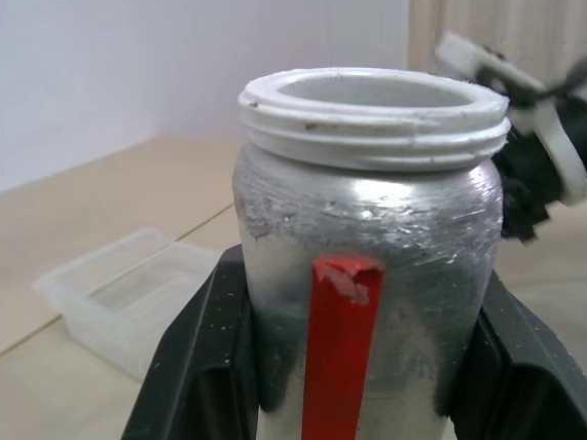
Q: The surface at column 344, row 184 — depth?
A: About 0.056 metres
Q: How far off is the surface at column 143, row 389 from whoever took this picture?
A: About 0.059 metres
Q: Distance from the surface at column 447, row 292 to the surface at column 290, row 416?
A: About 0.036 metres
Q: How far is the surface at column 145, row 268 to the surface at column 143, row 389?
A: About 0.276 metres
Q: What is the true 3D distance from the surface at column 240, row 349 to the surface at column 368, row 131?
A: About 0.037 metres
